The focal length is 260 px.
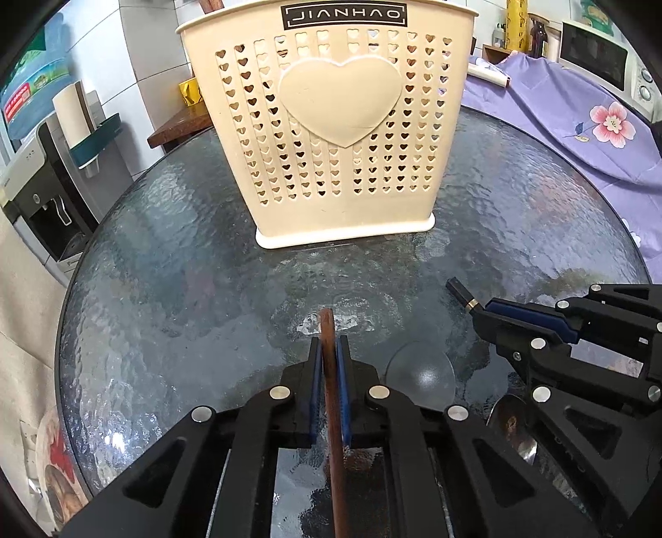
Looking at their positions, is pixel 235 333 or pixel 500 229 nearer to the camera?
pixel 235 333

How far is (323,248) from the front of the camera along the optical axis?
175 millimetres

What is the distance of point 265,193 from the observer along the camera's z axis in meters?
0.142

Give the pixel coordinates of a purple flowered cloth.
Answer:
(578, 124)

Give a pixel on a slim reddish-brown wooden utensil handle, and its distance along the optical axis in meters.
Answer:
[327, 331], 0.131 meters

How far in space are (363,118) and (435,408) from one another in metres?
0.148

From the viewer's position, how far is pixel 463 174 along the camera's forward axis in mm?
226

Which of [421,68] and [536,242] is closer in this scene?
[421,68]

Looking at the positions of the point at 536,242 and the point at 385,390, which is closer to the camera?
the point at 385,390

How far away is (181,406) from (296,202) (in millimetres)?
141

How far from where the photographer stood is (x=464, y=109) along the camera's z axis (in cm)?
38.4

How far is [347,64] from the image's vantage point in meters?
0.082

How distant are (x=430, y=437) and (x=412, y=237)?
0.140m

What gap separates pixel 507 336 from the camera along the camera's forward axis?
97 mm

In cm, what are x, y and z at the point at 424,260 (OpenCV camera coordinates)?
(6.3, -1.2, 16.3)

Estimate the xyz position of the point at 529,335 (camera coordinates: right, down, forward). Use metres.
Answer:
(0.090, 0.026, 0.087)

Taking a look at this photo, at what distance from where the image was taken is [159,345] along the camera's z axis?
138 mm

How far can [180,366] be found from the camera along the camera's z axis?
130mm

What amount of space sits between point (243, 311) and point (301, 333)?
4.0 cm
